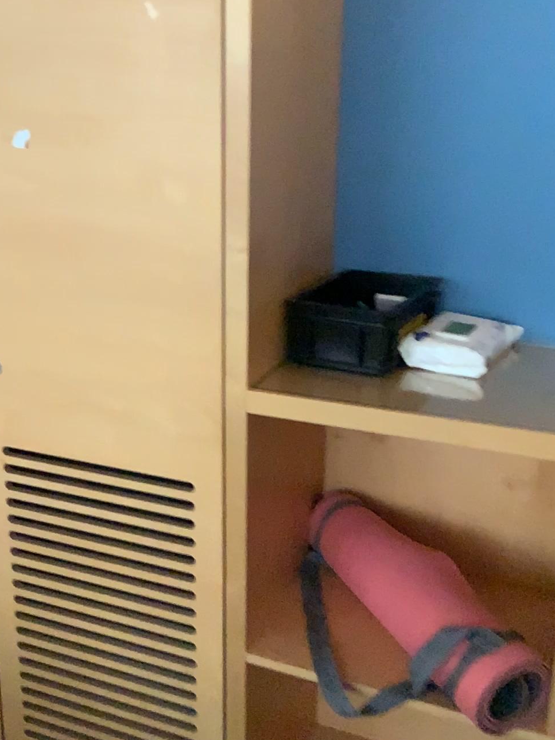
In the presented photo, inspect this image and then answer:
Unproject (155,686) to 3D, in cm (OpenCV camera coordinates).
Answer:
(-24, 62, 179)

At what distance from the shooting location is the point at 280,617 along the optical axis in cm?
175

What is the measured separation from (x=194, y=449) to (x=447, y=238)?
0.63 m

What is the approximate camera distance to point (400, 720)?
6.97 feet

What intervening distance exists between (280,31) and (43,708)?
142 cm

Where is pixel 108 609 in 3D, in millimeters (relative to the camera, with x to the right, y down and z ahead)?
(-330, 465, 1767)

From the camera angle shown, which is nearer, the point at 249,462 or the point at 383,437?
the point at 249,462

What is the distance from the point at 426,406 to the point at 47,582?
845mm

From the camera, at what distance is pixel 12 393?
169 cm

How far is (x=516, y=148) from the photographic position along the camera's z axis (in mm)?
1667

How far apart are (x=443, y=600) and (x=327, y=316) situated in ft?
1.76

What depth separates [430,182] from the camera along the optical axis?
1.74 metres

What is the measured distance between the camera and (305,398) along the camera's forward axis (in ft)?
4.97

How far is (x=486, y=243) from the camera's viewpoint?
1.74m

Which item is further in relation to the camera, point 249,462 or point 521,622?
point 521,622

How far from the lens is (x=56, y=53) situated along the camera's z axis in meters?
1.45

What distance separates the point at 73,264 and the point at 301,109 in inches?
19.0

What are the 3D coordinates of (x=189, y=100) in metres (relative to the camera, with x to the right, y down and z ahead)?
(-0.13, -0.41, 1.39)

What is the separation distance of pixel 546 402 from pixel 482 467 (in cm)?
36

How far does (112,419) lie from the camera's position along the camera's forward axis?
1622 millimetres
